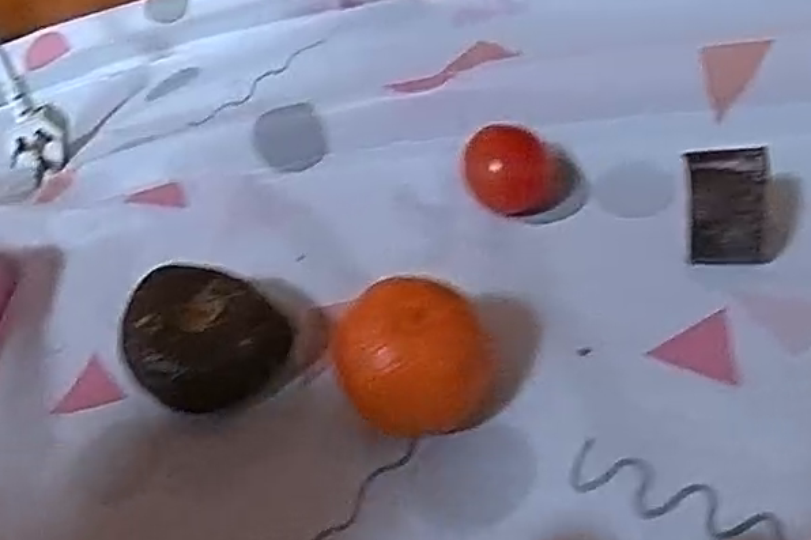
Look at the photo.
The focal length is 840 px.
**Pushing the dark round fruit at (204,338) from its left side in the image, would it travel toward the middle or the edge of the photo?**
The middle

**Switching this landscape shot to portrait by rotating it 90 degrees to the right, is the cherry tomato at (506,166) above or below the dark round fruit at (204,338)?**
Below

